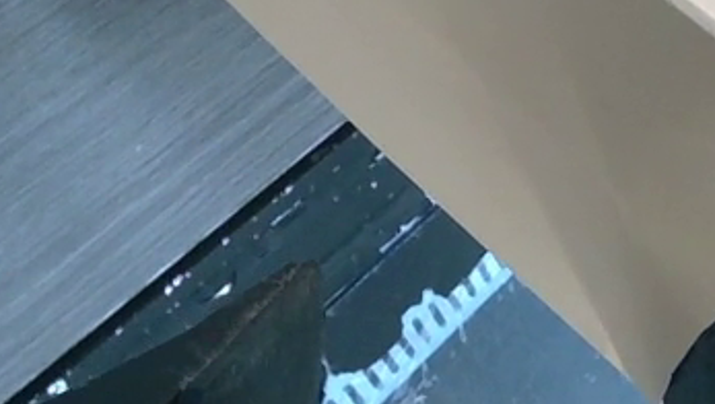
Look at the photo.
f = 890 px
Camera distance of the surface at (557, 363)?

approximately 19.9 inches

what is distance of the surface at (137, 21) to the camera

approximately 13.0 inches

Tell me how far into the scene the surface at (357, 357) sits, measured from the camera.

approximately 16.8 inches

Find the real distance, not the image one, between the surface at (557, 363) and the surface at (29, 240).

approximately 11.6 inches

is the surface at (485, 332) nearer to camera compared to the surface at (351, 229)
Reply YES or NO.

NO

